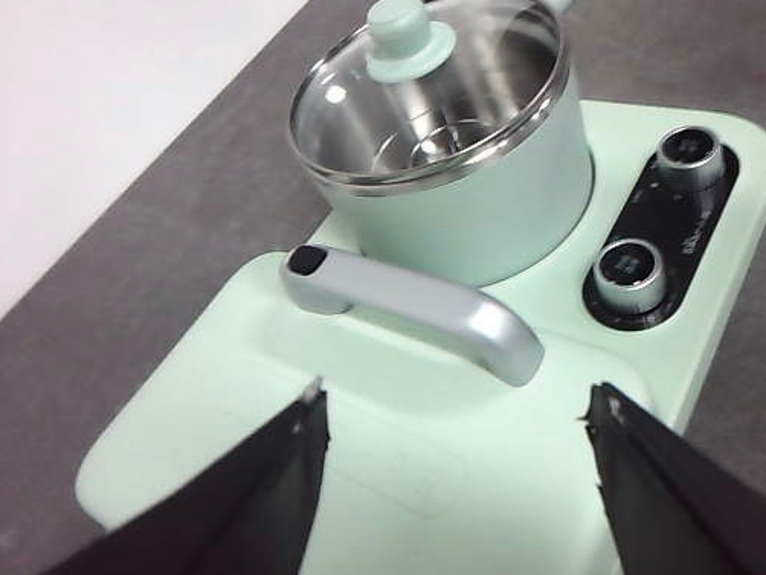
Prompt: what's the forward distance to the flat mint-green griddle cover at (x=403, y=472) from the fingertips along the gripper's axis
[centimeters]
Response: 13.4

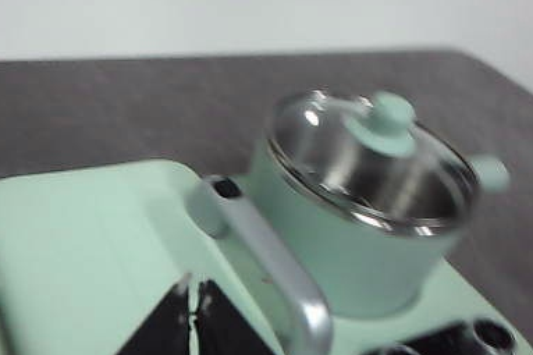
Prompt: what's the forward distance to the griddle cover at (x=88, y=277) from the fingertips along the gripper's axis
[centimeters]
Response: 22.0

